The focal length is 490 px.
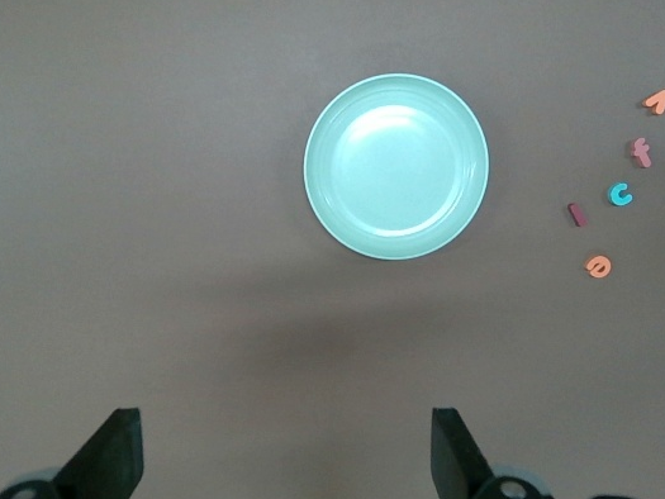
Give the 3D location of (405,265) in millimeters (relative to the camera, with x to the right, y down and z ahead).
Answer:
(84, 18, 569)

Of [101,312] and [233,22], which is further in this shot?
[101,312]

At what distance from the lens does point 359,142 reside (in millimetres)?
536

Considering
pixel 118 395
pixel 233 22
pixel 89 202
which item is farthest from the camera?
pixel 118 395

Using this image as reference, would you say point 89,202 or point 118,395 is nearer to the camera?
point 89,202

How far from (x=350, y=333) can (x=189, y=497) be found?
29.8 cm

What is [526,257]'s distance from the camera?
0.567 metres

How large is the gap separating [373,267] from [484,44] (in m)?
0.272

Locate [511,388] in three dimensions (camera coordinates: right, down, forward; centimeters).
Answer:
(21.4, 16.6, 59.7)

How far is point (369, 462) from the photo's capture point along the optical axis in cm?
61.5

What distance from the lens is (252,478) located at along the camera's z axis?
61.9cm

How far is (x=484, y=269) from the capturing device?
57.0cm

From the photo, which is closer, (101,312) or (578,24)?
(578,24)

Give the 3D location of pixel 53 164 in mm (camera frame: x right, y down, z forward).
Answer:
(-318, -98, 546)

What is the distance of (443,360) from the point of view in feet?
1.936

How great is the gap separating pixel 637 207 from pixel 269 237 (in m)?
0.418

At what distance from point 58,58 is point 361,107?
33.9 centimetres

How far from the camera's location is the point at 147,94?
0.532 meters

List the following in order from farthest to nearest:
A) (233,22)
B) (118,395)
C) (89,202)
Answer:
(118,395)
(89,202)
(233,22)

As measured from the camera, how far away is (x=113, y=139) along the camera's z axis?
1.775 feet

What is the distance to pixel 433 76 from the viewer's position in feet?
1.738

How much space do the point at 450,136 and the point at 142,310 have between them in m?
0.407

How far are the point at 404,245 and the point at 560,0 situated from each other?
30.8 centimetres
